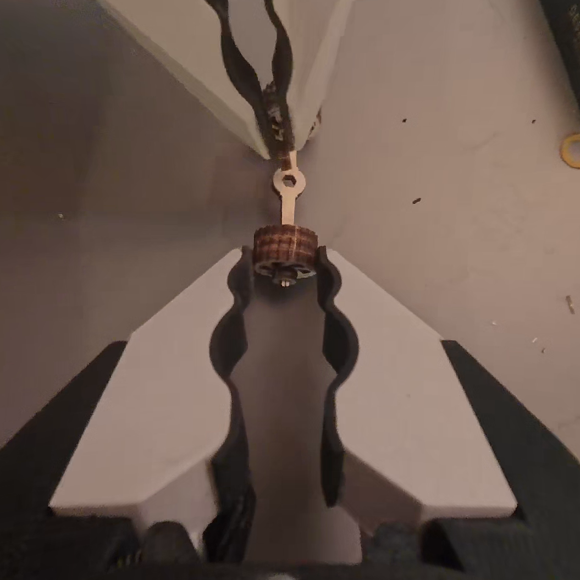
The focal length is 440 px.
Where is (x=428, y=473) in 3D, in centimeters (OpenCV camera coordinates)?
(2.1, 2.8, 6.7)

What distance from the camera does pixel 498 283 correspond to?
155 millimetres

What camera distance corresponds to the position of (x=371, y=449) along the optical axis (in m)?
0.07

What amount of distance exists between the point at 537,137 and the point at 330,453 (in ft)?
0.50

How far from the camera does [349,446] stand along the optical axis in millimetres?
71

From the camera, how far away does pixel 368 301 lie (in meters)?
0.11

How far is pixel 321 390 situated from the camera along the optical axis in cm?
14.8

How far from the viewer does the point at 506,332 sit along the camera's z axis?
5.95 inches

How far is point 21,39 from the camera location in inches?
7.37

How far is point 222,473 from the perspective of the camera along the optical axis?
0.07 m

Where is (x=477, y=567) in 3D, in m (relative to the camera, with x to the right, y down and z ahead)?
(0.024, 0.035, 0.056)

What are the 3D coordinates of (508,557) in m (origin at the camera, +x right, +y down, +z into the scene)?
(0.028, 0.035, 0.057)

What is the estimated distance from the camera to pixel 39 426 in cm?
7.4
